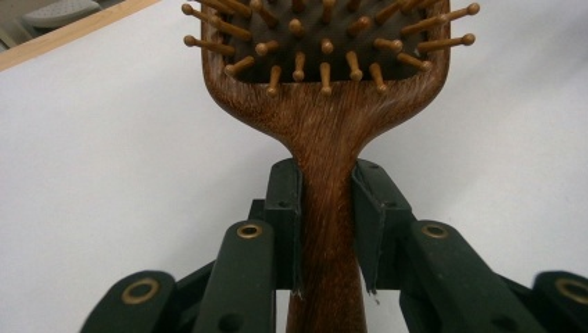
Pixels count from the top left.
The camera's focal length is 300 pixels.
<question>How far into the scene is the hairbrush at column 326, row 131, counting from the camera? Report lengths in inches. Return JSON.</question>
<answer>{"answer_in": 3.5}</answer>
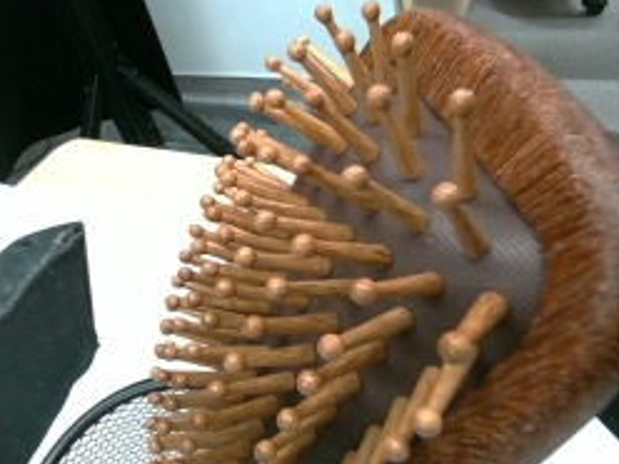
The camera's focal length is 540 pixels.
<question>How far into the scene is the spot at column 572, row 101, counting from the camera? Report lengths in inches. Return JSON.</question>
<answer>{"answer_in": 2.7}</answer>
